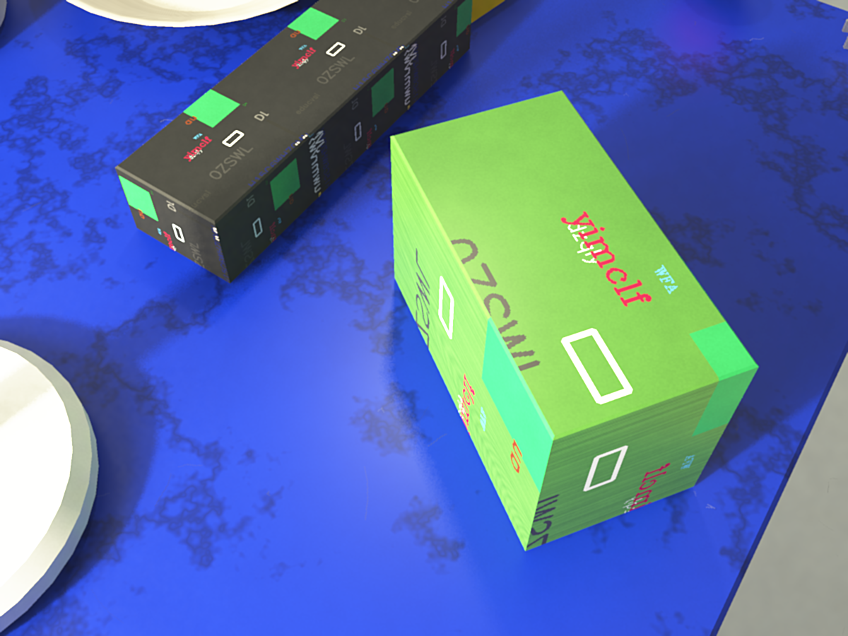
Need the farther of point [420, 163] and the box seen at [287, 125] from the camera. The box seen at [287, 125] is farther.
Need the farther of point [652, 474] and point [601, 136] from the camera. Point [601, 136] is farther.
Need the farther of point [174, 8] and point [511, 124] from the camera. Point [174, 8] is farther.
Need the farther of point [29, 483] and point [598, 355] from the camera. Point [29, 483] is farther.
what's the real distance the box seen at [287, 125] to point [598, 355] Best guess: 17.3 cm.
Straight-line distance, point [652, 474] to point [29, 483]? It comes to 19.7 cm.
